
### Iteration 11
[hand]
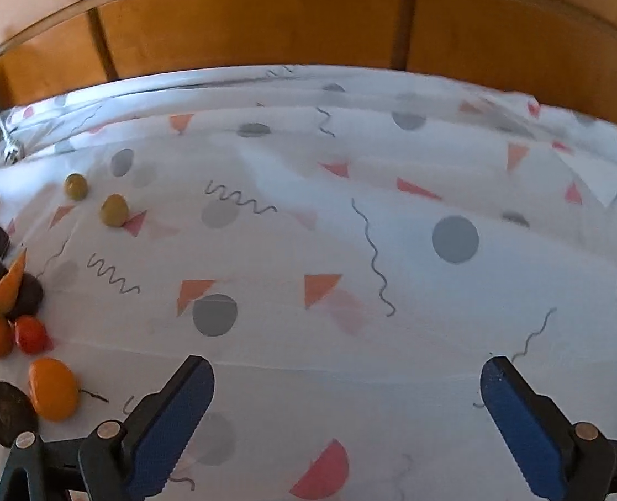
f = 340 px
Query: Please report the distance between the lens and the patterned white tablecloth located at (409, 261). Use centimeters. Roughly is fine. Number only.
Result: 22
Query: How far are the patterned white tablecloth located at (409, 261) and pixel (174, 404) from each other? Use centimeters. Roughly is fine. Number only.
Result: 17
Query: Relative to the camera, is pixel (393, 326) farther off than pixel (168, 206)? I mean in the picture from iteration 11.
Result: No.
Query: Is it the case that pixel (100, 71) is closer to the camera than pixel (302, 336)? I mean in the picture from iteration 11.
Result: No.

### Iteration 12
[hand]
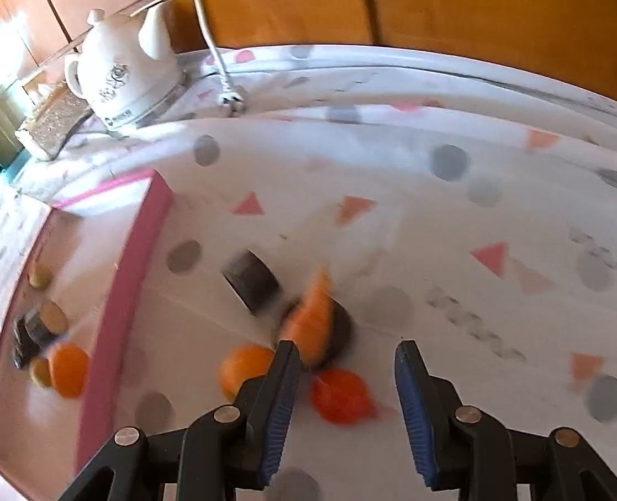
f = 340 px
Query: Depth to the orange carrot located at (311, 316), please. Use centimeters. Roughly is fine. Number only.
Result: 16
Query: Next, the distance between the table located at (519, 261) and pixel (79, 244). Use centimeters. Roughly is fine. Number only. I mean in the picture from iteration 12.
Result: 40
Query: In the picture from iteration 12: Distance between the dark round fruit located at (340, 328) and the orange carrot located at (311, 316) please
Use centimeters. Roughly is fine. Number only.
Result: 2
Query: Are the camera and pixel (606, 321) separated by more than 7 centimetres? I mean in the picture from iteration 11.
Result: Yes.
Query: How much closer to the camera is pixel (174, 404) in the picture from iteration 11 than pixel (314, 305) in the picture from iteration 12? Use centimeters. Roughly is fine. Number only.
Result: 8
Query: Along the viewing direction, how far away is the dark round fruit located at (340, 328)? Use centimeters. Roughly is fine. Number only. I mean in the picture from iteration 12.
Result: 18
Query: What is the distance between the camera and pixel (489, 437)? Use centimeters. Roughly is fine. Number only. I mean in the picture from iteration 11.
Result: 15
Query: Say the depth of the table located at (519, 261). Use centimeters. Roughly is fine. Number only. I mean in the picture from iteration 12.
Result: 19
